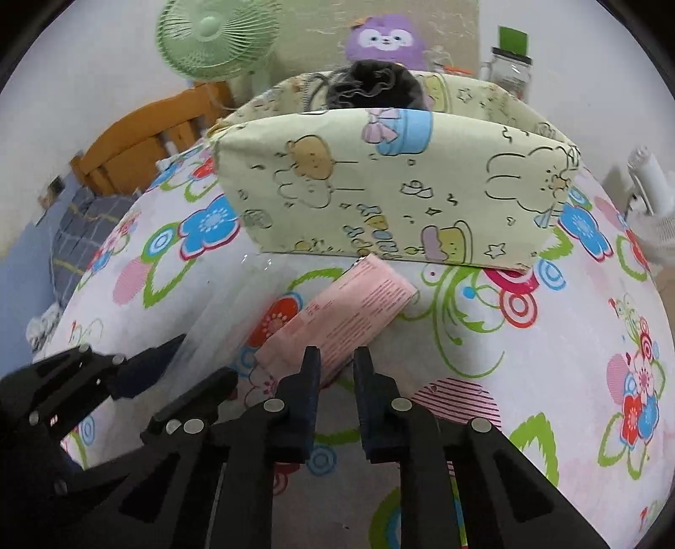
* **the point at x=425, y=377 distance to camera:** 12 centimetres
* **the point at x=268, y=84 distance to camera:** 36 centimetres
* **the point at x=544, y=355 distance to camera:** 11 centimetres
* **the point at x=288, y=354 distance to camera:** 14 centimetres
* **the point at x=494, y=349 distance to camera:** 12 centimetres
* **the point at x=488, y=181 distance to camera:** 9 centimetres
